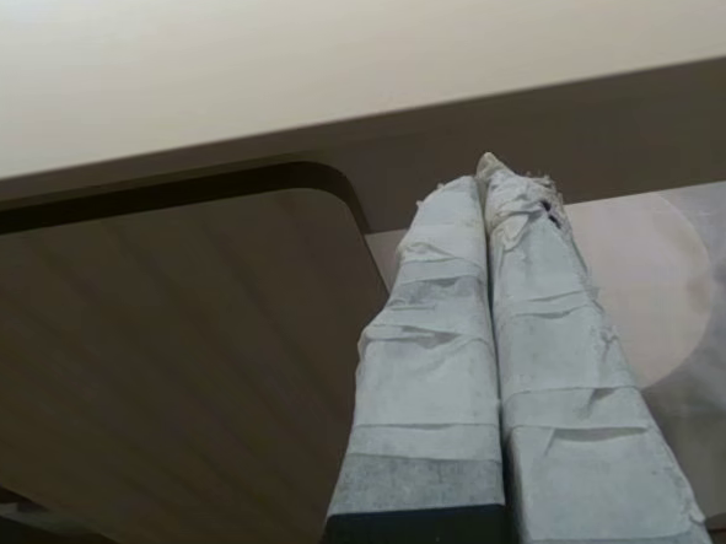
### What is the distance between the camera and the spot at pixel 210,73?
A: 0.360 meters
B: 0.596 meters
A: 0.360 meters

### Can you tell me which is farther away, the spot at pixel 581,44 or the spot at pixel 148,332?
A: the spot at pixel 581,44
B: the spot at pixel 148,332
B: the spot at pixel 148,332

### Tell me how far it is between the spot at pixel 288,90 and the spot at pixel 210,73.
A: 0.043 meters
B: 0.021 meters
A: 0.043 meters

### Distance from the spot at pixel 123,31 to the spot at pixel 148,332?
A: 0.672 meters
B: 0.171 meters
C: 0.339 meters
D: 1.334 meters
B: 0.171 meters

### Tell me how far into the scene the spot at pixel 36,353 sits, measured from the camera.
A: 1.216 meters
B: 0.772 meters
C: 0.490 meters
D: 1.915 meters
C: 0.490 meters

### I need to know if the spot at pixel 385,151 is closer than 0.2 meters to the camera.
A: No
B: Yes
A: No

